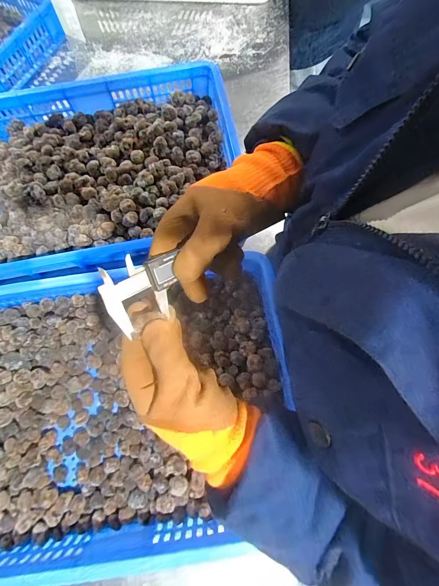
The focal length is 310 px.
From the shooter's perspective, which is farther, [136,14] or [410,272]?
[136,14]

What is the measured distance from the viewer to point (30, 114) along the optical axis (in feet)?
2.090

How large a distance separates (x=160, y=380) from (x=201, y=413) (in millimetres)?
44

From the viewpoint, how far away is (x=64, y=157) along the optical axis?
0.598 meters

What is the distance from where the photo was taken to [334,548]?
277 mm

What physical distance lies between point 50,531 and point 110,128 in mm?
722

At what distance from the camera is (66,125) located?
0.636m

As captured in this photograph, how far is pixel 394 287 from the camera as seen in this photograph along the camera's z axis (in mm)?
137

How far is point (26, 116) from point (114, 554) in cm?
82.5

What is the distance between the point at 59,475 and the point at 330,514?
450mm

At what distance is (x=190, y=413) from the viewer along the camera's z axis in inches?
10.98

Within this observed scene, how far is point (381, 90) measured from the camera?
0.193 metres

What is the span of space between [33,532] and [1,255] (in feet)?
1.536

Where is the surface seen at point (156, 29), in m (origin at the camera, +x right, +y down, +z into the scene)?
(-0.172, -0.723, 0.755)

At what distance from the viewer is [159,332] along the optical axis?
28.1cm

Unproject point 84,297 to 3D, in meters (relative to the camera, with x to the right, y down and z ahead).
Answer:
(-0.252, 0.004, 0.575)

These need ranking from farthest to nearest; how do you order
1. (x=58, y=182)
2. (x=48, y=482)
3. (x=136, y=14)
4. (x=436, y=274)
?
1. (x=136, y=14)
2. (x=58, y=182)
3. (x=48, y=482)
4. (x=436, y=274)

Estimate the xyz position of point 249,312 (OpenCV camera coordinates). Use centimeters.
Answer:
(5.3, 2.9, 59.0)

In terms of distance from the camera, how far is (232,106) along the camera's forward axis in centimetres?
71.8

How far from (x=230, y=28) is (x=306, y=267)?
2.921ft

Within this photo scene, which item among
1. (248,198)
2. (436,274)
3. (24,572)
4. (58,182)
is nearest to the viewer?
(436,274)

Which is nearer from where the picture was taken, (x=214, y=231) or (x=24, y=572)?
(x=214, y=231)

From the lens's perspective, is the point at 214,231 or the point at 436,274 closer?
the point at 436,274
